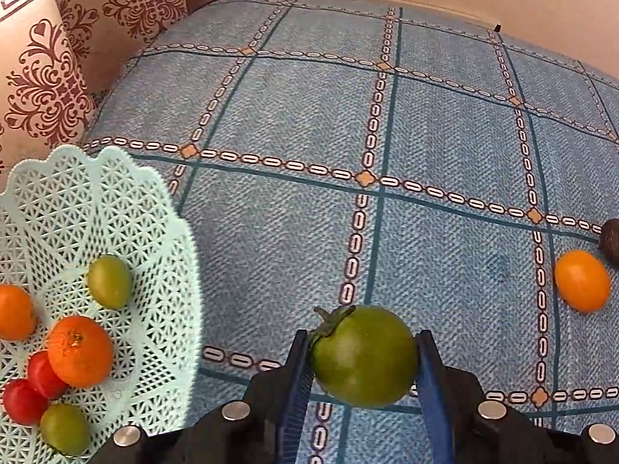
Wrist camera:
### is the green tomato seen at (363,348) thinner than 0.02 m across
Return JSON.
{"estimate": false}

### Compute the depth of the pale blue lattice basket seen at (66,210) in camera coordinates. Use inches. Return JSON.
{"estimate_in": 7.1}

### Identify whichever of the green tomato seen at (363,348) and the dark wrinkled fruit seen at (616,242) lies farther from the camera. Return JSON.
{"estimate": "dark wrinkled fruit"}

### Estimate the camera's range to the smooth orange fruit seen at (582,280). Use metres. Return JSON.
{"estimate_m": 0.203}

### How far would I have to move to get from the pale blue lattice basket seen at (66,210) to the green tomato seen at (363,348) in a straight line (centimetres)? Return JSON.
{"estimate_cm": 21.3}

